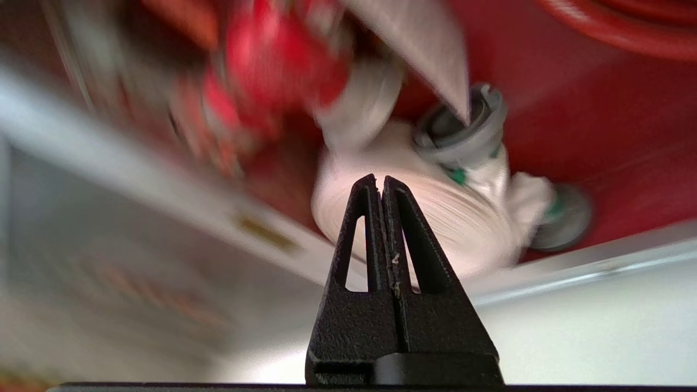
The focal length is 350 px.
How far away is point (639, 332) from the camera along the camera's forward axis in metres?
0.354

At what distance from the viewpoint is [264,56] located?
0.971 feet

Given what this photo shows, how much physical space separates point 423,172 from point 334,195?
10.7 cm

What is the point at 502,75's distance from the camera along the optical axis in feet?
1.320

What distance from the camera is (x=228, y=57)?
0.316 m

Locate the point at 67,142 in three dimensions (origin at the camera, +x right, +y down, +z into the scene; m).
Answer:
(-0.276, -0.051, 0.346)

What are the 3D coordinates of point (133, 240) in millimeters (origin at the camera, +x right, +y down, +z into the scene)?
(-301, 63, 492)

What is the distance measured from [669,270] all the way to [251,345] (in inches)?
32.22

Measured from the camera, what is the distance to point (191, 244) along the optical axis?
1.574 feet

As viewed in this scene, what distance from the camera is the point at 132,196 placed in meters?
0.405

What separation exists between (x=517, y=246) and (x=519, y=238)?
1.4cm

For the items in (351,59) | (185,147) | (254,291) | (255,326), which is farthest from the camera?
(255,326)

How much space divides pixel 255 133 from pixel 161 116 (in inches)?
4.65

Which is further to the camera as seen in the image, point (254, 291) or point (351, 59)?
point (254, 291)

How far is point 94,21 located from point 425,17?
0.298 metres

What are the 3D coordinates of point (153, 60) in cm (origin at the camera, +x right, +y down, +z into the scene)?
(-20.6, -14.2, 37.3)

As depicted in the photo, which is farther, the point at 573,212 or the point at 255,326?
the point at 255,326

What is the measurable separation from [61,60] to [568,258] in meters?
0.603

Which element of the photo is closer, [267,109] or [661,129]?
[267,109]

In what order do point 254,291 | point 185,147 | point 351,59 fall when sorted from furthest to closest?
1. point 254,291
2. point 185,147
3. point 351,59

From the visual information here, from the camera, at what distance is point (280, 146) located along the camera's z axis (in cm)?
50.3

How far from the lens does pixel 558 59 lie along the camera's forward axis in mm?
383

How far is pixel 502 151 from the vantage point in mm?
398
